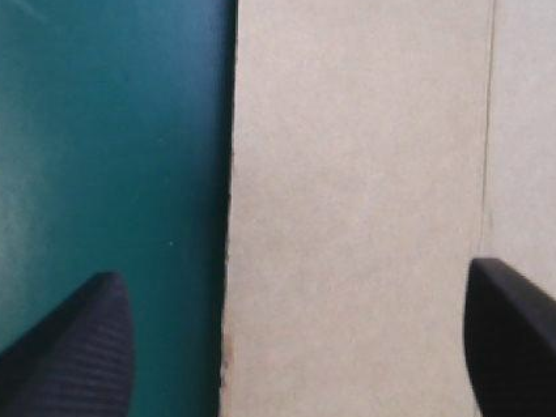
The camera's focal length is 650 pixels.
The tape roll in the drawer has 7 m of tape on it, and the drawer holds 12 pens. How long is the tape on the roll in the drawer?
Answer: 7 m
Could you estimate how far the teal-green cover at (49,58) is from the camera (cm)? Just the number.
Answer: 22.3
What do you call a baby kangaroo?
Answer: A joey
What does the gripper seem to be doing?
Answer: It seems to be moving in to handle a flat sheet that looks like cardboard.
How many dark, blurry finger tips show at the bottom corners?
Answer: There are two, one in each bottom corner.
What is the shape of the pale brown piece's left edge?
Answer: Nearly straight
